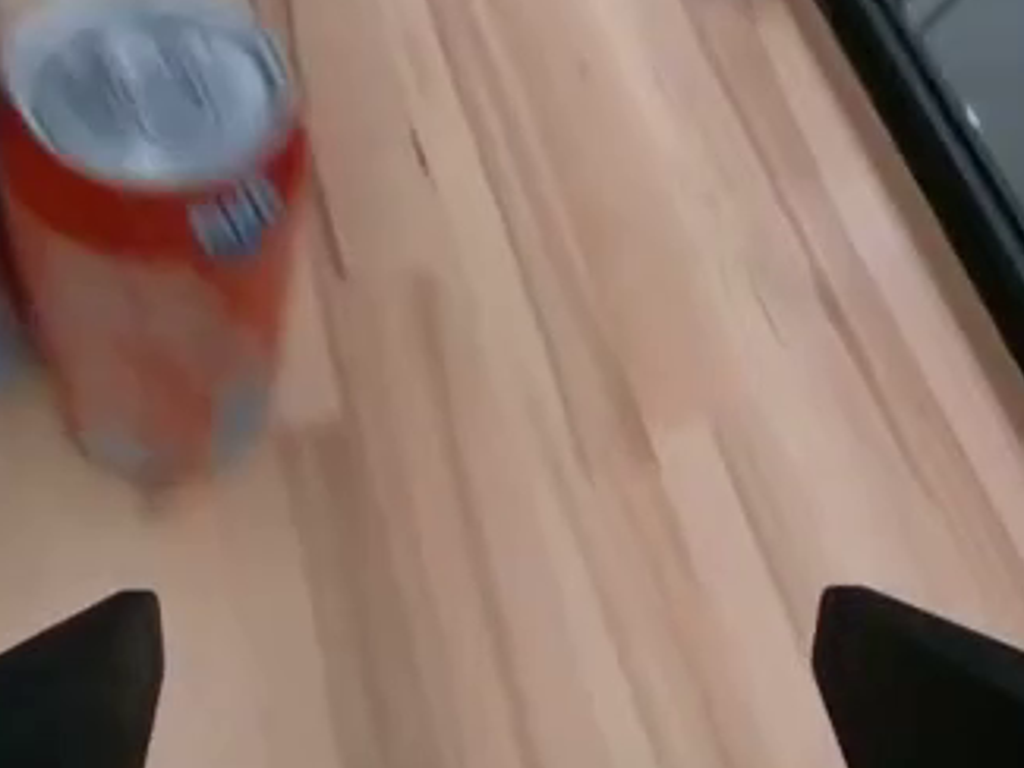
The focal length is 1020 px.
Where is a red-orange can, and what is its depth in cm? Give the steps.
Pixel: (149, 143)
Endpoints: (13, 256), (295, 203)
Size in pixels = √((295 - 13)² + (256 - 203)²) = 287 px
Real size ≈ 6.0 cm
Depth = focal length · real size / size in pixels = 1020 · 6.0 / 287 = 21.3 cm
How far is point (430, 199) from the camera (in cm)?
35.9
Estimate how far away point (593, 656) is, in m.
0.293
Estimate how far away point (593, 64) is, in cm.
40.6
